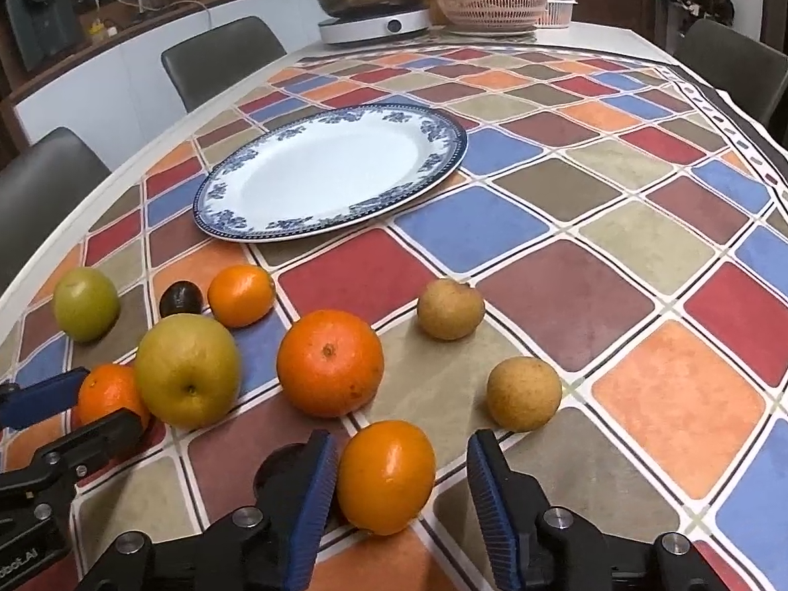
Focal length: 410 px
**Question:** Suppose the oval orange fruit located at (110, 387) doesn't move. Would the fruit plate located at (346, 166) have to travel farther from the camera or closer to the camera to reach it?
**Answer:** closer

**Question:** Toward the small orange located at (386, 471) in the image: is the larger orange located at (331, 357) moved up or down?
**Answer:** down

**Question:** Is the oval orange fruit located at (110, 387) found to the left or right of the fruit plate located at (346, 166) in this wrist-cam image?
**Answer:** left

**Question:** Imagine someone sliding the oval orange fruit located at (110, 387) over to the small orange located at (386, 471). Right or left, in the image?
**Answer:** right

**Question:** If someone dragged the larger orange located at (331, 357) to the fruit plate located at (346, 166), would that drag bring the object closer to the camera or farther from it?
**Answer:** farther

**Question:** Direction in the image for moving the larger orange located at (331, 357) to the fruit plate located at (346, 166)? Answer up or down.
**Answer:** up

